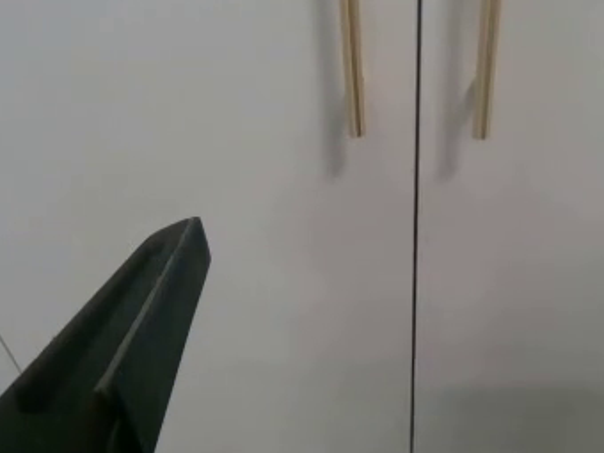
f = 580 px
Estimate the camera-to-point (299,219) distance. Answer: The camera is separated from point (299,219) by 45.5cm.
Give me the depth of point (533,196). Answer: Point (533,196) lies at roughly 40.8cm from the camera.
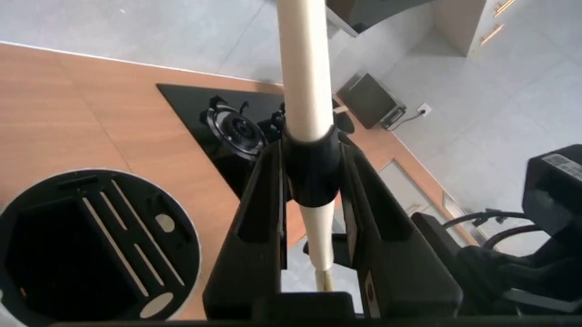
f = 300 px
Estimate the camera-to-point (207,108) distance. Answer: The camera is separated from point (207,108) by 78.8cm.
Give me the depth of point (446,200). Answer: Point (446,200) lies at roughly 189.6cm from the camera.
